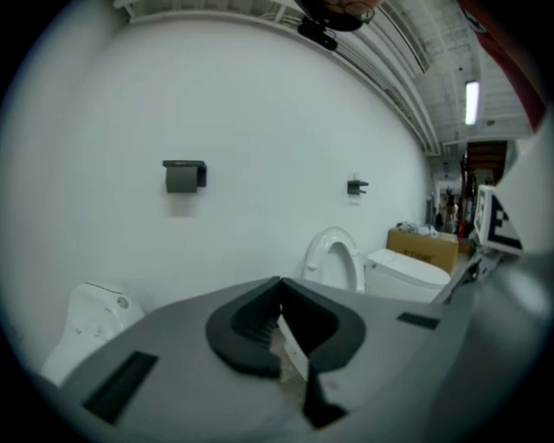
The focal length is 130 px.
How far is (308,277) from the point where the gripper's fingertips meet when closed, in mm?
358

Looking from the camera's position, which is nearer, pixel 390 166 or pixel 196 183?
pixel 196 183

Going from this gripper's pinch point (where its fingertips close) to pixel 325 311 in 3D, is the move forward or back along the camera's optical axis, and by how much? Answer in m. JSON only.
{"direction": "back", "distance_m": 0.047}

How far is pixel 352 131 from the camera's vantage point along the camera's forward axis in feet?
2.995

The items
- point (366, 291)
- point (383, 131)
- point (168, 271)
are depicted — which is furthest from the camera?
point (383, 131)

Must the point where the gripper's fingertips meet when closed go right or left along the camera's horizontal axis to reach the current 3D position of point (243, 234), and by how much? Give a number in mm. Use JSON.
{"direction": "left", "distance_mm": 185}

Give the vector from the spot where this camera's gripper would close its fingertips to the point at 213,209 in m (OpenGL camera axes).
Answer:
(-0.318, 0.102, -0.479)

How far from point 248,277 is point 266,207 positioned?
0.407 m

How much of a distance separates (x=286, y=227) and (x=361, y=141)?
41.99 inches

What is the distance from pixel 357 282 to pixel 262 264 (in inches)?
19.60

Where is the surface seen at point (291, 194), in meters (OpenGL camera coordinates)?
(0.078, 0.149, -0.745)

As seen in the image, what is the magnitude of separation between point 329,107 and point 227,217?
43.16 inches

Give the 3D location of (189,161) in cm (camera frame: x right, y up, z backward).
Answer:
(-35.6, 23.5, -43.9)

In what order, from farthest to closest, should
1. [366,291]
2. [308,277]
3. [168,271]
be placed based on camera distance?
1. [366,291]
2. [168,271]
3. [308,277]

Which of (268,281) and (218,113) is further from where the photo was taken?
(218,113)

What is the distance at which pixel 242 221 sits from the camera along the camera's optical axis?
2.136 ft

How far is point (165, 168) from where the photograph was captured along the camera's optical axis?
47.2 centimetres

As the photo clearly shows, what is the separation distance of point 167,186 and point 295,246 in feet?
2.392

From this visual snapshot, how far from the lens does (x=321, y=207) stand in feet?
2.779

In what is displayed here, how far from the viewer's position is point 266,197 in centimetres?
68.8

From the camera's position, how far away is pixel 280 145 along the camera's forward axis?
683mm

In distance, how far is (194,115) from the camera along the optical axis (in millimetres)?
478

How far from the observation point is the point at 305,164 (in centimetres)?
76.2

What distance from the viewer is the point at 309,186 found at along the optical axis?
2.592ft

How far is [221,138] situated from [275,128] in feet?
1.025

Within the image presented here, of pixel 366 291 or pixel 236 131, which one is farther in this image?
pixel 366 291

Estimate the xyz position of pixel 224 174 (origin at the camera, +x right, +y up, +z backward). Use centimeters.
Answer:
(-25.9, 22.2, -59.0)
